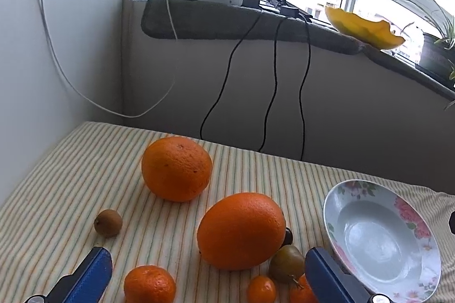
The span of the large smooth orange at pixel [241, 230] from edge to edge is 2.9 in.
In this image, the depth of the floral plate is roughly 9.9 in.
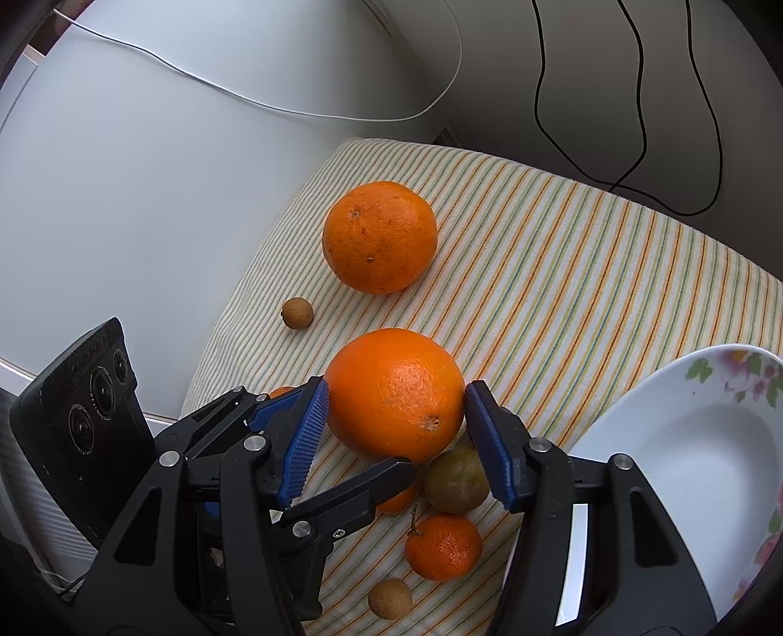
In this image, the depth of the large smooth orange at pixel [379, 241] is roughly 6.4 in.
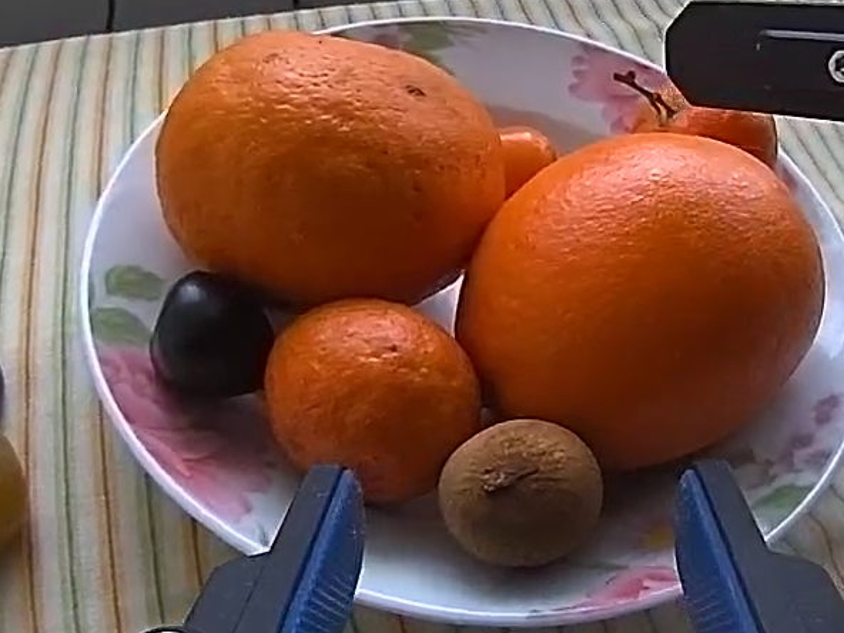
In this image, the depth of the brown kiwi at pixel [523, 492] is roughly 5.4 in.
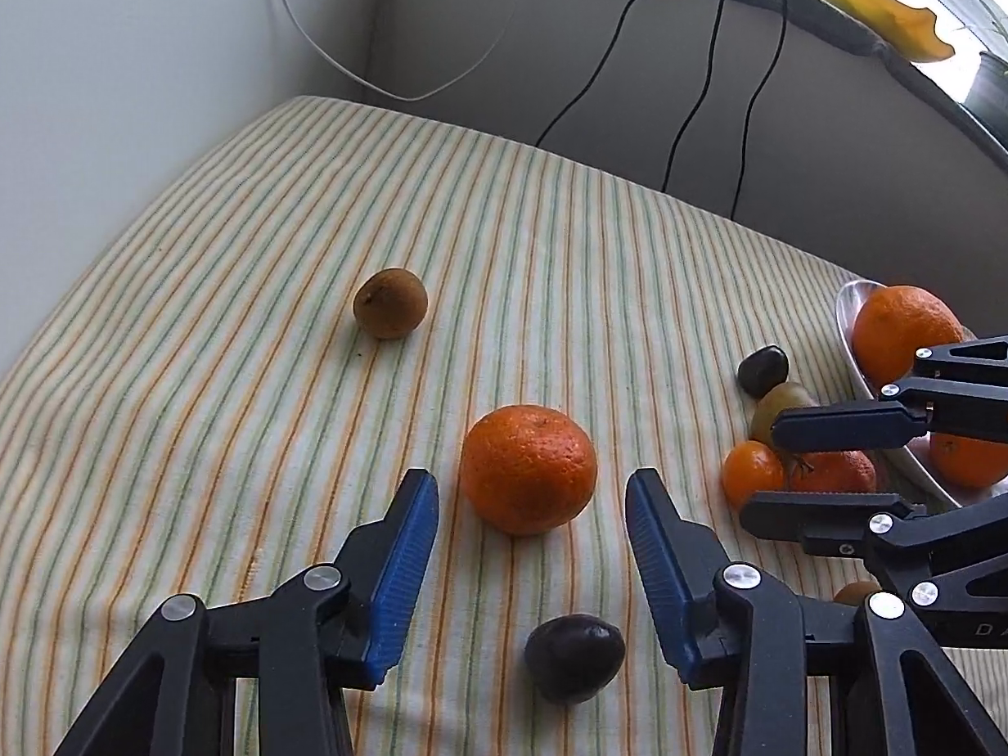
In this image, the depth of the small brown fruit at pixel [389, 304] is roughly 6.8 in.
